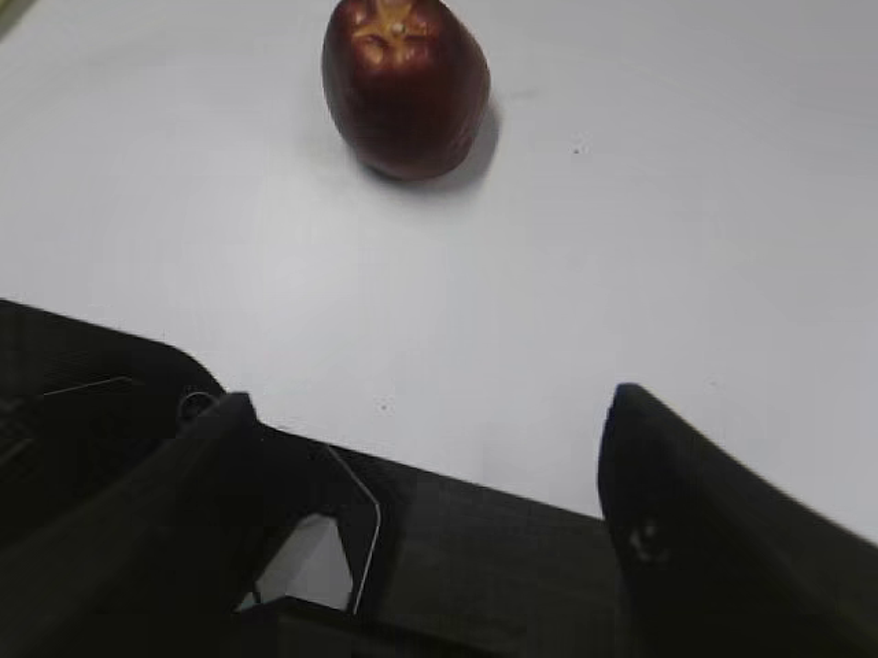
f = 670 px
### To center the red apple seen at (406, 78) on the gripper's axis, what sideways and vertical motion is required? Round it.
left 0.01 meters; up 0.05 meters

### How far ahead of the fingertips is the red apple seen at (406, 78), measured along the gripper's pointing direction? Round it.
around 0.17 meters

